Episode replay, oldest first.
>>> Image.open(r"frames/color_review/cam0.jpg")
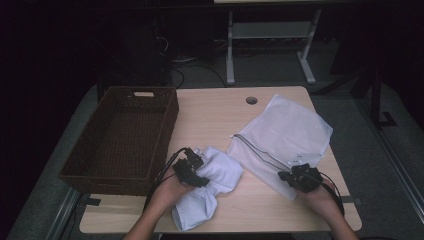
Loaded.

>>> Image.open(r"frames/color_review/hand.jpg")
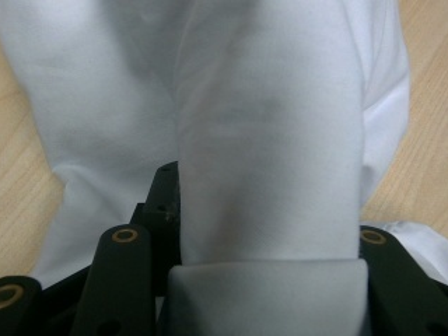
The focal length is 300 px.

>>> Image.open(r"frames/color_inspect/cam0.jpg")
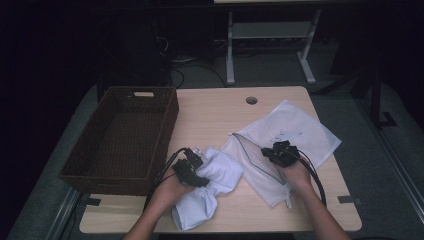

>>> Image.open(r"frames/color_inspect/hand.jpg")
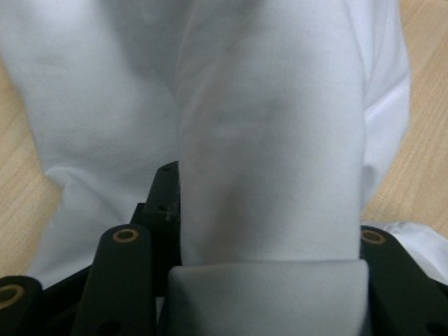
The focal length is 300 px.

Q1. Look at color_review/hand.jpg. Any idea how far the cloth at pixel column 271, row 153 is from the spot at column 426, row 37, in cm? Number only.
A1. 14.6

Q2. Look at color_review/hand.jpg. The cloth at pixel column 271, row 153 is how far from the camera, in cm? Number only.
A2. 6.4

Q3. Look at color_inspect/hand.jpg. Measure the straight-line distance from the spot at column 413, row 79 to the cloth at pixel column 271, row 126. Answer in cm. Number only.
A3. 12.6

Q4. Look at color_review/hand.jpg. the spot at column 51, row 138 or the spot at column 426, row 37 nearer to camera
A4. spot at column 51, row 138

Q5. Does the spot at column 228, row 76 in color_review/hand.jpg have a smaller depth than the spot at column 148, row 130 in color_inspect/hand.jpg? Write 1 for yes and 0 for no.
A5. 1

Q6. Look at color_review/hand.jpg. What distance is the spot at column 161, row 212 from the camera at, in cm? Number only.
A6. 8.5

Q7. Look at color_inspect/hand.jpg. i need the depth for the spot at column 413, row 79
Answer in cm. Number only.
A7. 15.4

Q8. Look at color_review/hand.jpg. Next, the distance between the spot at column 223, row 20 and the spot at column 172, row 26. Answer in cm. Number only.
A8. 4.5

